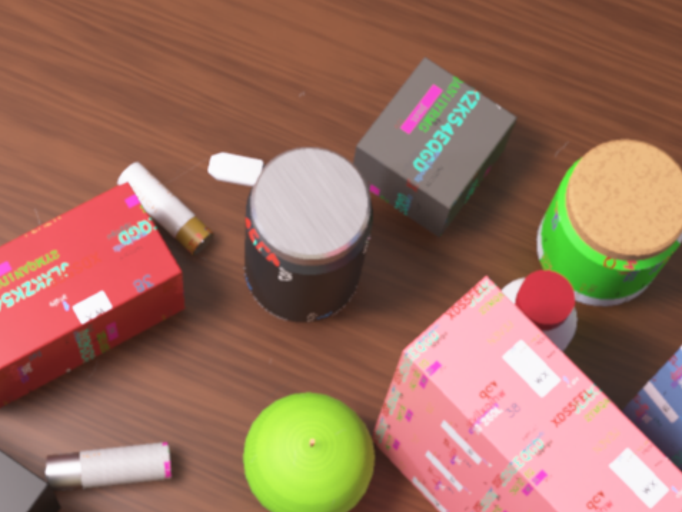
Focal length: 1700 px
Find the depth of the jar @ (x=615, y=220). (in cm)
approx. 94.9 cm
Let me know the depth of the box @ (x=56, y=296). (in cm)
approx. 93.8 cm
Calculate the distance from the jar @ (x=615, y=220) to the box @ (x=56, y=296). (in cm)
approx. 31.3 cm
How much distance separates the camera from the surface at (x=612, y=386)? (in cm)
approx. 101.7 cm
